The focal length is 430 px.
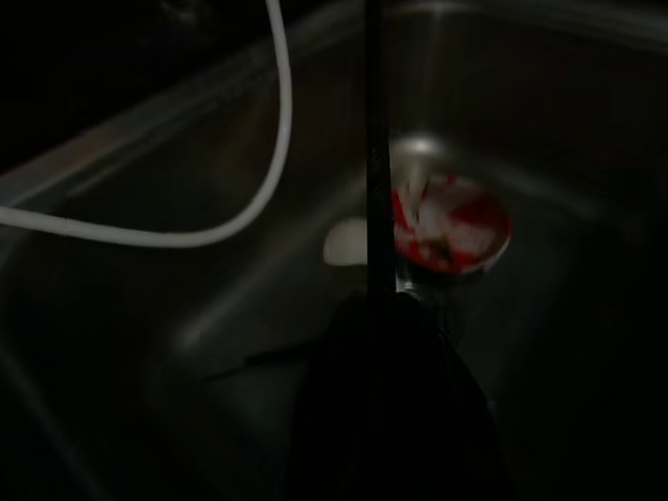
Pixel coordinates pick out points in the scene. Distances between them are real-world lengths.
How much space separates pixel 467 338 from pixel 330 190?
206mm

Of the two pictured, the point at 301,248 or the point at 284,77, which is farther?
the point at 301,248

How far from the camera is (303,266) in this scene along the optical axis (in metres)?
0.42

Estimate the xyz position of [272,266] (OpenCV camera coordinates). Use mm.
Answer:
(-64, 16, 420)

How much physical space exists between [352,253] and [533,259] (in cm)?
17.8

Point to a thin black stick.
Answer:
(375, 157)

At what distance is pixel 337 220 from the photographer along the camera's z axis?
0.45 meters

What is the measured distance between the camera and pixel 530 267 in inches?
16.17

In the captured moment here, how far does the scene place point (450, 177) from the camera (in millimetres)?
425

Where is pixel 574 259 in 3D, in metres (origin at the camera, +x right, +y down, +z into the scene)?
(0.230, 0.009, 0.413)

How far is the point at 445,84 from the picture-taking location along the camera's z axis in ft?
1.50

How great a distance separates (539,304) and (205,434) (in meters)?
0.30

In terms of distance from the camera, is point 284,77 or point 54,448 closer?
point 54,448

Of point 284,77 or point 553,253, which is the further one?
point 553,253

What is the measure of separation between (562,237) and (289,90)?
30.4 centimetres

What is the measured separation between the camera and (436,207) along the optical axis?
17.31 inches

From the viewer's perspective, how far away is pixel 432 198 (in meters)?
0.44

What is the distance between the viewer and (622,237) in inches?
16.51
